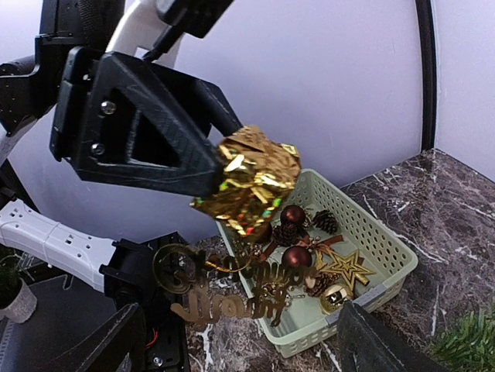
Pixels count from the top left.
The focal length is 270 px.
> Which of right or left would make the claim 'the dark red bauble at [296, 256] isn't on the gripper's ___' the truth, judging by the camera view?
Left.
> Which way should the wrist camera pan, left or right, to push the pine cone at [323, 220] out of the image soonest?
Left.
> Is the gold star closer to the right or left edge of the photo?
Right.
